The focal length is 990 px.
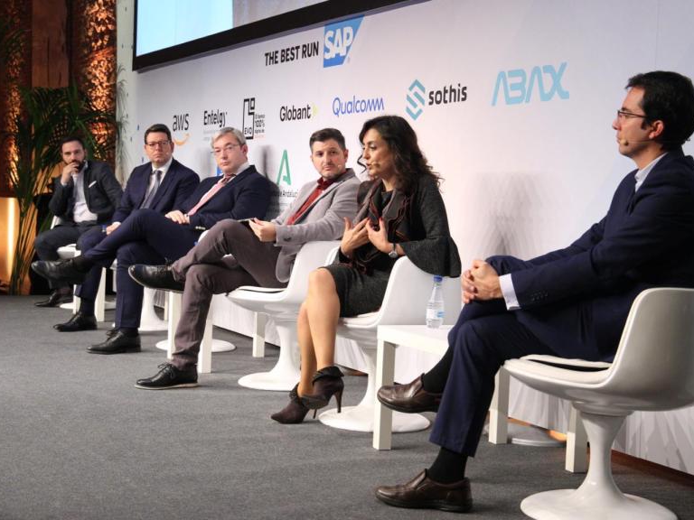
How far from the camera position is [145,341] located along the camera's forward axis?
6.01m

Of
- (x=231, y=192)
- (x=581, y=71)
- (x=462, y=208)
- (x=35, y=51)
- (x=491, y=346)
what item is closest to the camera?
(x=491, y=346)

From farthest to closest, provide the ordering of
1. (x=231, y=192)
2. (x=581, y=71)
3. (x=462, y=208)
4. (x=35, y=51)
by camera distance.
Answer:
(x=35, y=51) > (x=231, y=192) > (x=462, y=208) > (x=581, y=71)

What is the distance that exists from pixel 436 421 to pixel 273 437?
1.03 m

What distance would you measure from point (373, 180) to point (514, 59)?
78 centimetres

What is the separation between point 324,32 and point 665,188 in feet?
10.8

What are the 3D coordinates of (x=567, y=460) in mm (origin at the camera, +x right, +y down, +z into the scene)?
(751, 686, 3361)

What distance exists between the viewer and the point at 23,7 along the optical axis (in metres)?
11.2

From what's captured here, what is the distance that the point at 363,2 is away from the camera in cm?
516

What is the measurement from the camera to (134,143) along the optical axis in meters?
8.27

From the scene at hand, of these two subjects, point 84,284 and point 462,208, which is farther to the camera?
point 84,284

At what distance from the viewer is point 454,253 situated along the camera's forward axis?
3646 millimetres

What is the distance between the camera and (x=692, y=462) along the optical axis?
3.25m

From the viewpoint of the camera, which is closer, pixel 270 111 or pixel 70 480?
pixel 70 480

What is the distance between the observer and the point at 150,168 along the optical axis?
641cm

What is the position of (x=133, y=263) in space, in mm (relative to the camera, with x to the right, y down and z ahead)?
(-1197, 18, 5530)

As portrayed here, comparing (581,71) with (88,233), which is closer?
(581,71)

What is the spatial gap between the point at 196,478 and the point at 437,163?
213cm

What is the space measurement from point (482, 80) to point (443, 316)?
1205 mm

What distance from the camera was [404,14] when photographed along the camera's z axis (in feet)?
16.0

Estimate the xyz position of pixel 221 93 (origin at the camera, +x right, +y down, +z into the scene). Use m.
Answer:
(-0.86, -1.14, 6.77)

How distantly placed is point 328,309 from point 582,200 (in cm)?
105

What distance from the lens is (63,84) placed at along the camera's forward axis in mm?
10337
